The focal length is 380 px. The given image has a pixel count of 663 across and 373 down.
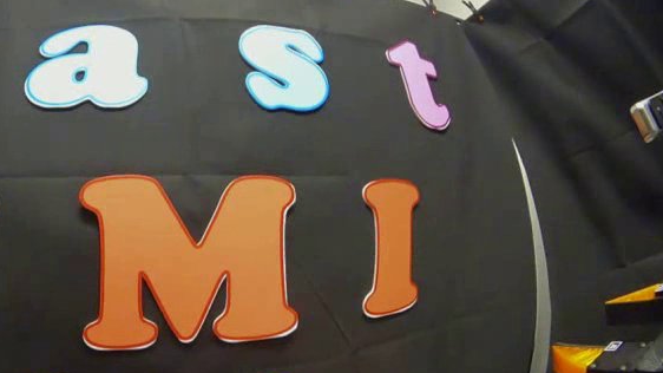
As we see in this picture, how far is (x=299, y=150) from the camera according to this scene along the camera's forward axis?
737 mm

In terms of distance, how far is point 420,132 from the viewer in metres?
0.945

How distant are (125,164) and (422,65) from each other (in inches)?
34.37

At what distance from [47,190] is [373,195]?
0.622 meters

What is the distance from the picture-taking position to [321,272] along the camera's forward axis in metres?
0.704

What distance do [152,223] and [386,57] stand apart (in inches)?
30.24

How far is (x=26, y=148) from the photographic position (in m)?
0.481

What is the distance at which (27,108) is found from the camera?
0.505 meters

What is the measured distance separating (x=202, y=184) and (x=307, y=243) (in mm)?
230

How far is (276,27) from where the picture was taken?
83.4 cm

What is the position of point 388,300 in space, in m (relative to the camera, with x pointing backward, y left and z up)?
(-0.782, -0.139, -0.264)

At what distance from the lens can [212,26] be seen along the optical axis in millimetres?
753

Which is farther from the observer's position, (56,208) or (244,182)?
(244,182)

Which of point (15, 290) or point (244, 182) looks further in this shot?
point (244, 182)

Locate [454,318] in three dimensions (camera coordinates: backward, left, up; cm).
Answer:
(-91.9, -35.9, -36.2)

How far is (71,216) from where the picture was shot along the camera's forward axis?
0.489 meters

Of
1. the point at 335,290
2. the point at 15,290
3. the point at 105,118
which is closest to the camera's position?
the point at 15,290

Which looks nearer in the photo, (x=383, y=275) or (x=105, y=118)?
(x=105, y=118)

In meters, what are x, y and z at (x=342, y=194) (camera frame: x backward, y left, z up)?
(-0.766, -0.023, -0.017)

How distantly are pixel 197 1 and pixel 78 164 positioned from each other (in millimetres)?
538

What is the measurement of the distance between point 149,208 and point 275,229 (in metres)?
0.226

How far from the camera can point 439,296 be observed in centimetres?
88.9

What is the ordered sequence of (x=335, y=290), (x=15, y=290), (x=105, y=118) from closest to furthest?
(x=15, y=290), (x=105, y=118), (x=335, y=290)
